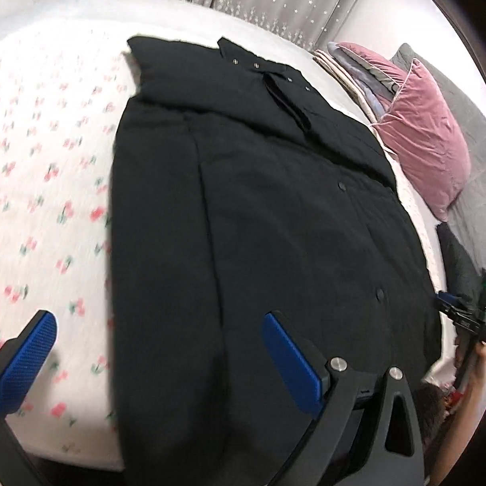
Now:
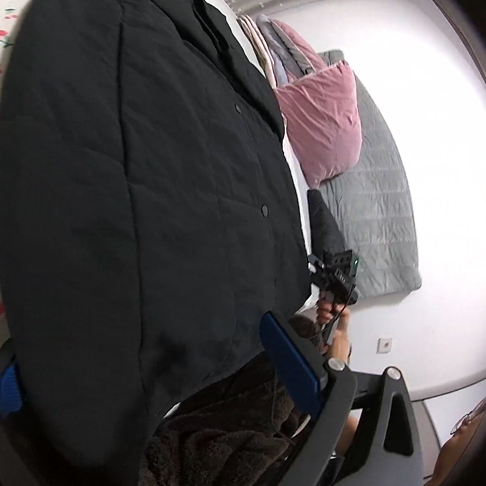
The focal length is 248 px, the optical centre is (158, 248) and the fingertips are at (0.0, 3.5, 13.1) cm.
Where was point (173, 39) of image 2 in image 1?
[252, 155]
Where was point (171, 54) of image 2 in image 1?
[254, 177]
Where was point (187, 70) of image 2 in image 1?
[275, 185]
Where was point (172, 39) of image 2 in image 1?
[252, 156]
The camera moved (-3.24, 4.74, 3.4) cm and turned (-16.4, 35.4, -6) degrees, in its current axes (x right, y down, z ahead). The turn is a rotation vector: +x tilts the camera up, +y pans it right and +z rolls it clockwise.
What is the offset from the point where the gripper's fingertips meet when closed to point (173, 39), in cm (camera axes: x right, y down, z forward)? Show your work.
Same point in image 1: (252, 155)
Lens distortion: too large to triangulate
Estimated depth ~ 18.0 cm
Right of the camera ~ 1.5 cm
Down from the camera ~ -20.9 cm
Offset = (right, down, depth) - fingertips = (1.5, -20.9, 18.0) - (0.0, 3.5, 13.1) = (1.5, -24.4, 4.9) cm
Between the fingers? no
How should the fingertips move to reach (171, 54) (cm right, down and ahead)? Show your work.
Same point in image 1: (254, 177)
Lens distortion: too large to triangulate
Estimated depth ~ 17.0 cm
Right of the camera ~ 1.2 cm
Down from the camera ~ -17.3 cm
Offset = (right, down, depth) - fingertips = (1.2, -17.3, 17.0) - (0.0, 3.5, 13.1) = (1.2, -20.8, 3.9) cm
Between the fingers? no
